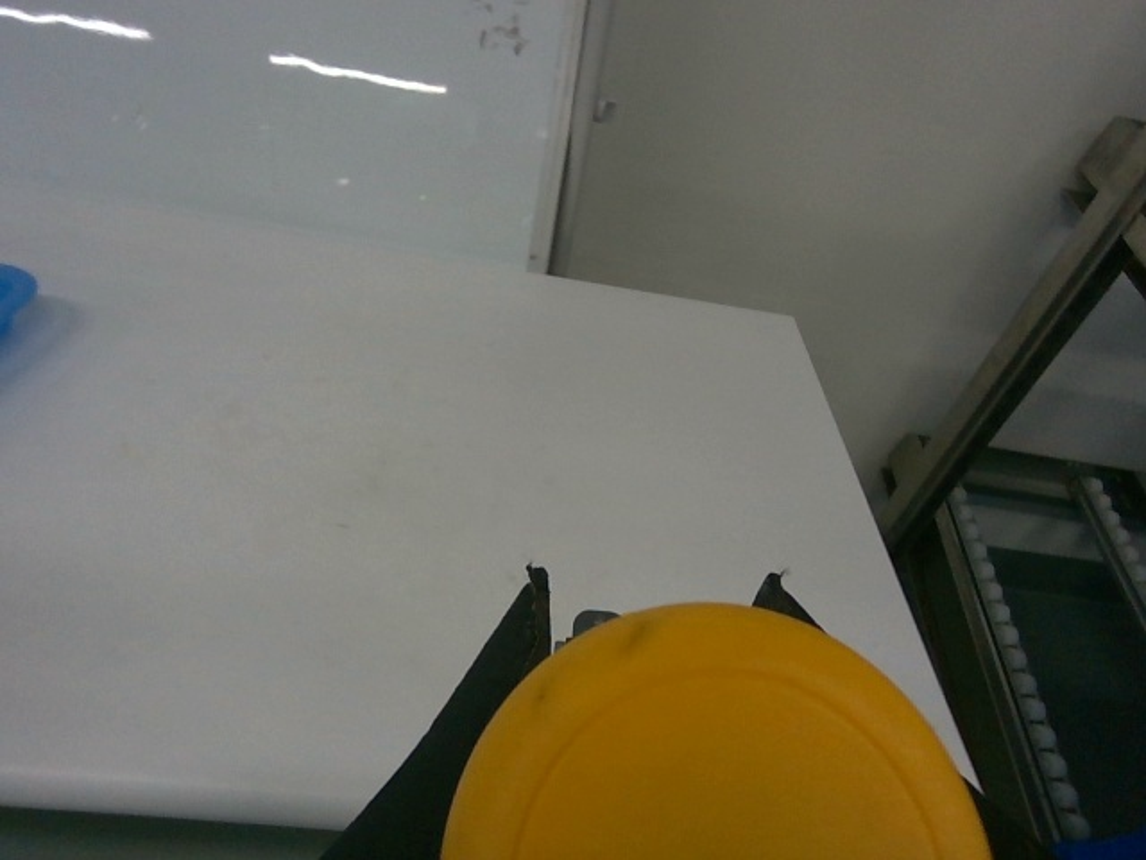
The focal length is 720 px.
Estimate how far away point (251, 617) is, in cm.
36.8
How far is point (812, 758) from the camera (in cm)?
6.3
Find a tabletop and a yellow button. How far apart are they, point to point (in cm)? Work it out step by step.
Tabletop: pixel (359, 466), depth ≈ 45.6 cm
Yellow button: pixel (717, 740), depth ≈ 6.4 cm
Offset across the image ≈ 15.8 cm
Depth offset = 45.6 − 6.4 = 39.2 cm
Straight-line distance = √(offset across the image² + depth offset²) = √(15.8² + 39.2²) = 42.3 cm
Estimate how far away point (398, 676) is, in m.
0.359
